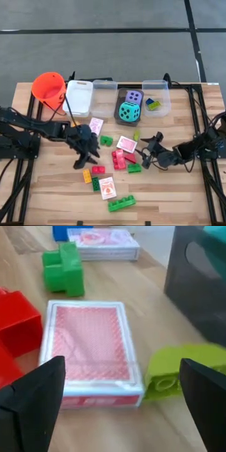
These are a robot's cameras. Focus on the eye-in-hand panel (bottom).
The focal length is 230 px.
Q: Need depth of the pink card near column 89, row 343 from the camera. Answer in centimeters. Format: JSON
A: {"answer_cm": 16.4}
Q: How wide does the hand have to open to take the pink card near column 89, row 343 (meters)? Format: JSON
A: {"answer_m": 0.066}
